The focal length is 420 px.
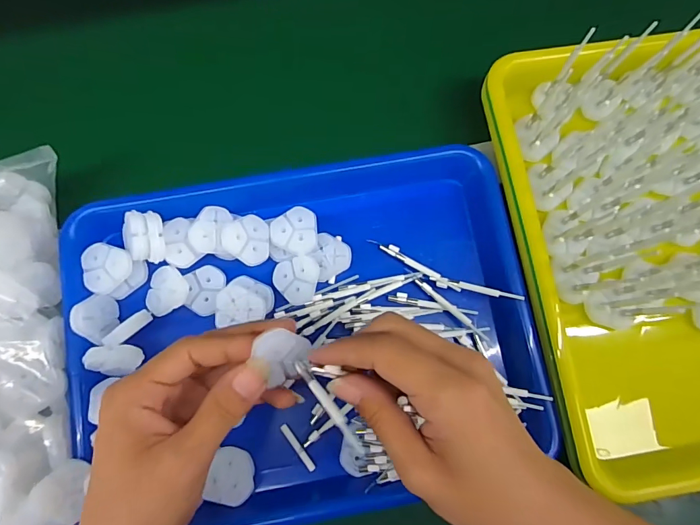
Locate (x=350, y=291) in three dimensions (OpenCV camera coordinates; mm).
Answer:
(1, 24, 324)

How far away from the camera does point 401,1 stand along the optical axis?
2.110 feet

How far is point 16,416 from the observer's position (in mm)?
262

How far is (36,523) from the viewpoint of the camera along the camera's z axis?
24.0cm

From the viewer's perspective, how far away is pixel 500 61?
0.335 metres

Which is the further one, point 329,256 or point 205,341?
point 329,256

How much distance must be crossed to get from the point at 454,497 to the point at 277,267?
0.655ft

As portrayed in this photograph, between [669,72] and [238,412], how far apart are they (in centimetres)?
40.6

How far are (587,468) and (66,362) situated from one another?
0.362 metres

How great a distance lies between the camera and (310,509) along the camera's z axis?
30.2 centimetres

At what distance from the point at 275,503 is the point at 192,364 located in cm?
14.9

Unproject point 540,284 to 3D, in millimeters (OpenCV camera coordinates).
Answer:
(136, 17, 300)

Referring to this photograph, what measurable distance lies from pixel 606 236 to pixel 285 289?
0.247 meters

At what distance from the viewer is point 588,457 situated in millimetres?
275

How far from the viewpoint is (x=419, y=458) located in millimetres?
191

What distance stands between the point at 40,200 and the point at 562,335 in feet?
1.274

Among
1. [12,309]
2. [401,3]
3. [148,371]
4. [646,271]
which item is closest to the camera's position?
[148,371]

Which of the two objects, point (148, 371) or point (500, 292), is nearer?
point (148, 371)

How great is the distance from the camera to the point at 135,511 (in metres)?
0.188

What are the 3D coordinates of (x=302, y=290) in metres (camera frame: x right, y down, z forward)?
(-0.036, 0.023, 0.316)

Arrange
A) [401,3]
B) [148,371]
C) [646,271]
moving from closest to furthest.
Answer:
[148,371], [646,271], [401,3]

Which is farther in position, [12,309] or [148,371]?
[12,309]

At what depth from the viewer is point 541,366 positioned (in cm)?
29.9
